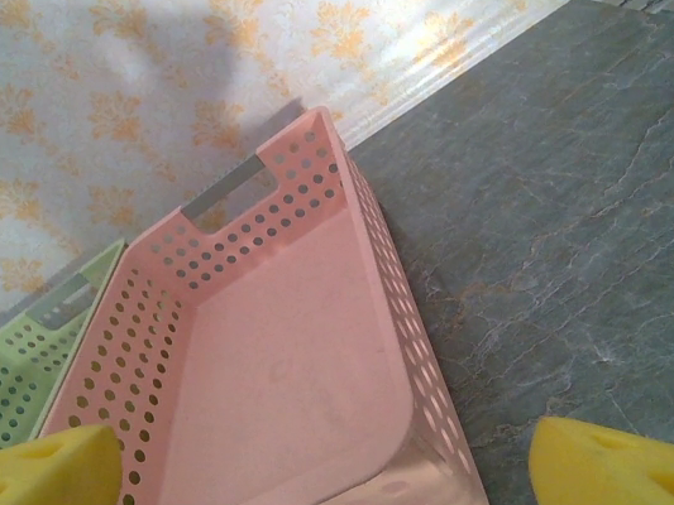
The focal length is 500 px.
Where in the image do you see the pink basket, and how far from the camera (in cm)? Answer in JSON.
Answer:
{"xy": [278, 376], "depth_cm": 30.8}

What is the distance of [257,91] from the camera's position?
45.7 cm

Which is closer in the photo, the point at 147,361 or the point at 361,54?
the point at 147,361

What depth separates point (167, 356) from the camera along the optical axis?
1.238 ft

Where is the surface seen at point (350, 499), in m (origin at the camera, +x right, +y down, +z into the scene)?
(0.004, 0.078, 0.155)

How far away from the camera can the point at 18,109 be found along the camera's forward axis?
1.444ft

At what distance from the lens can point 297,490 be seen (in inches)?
5.46

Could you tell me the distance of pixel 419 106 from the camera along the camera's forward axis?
46.9 cm

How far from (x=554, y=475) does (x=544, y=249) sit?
0.19m

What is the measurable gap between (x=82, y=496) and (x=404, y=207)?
0.31 m

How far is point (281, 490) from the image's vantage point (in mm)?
142

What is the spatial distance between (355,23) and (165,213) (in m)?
0.27

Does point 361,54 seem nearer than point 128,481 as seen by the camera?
No

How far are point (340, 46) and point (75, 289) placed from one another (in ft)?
1.09

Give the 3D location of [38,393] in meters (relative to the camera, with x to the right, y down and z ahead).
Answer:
(-0.308, 0.146, 0.495)

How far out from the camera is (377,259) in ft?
0.66

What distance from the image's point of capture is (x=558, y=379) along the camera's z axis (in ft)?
0.68

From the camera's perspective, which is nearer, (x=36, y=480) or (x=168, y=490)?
(x=36, y=480)
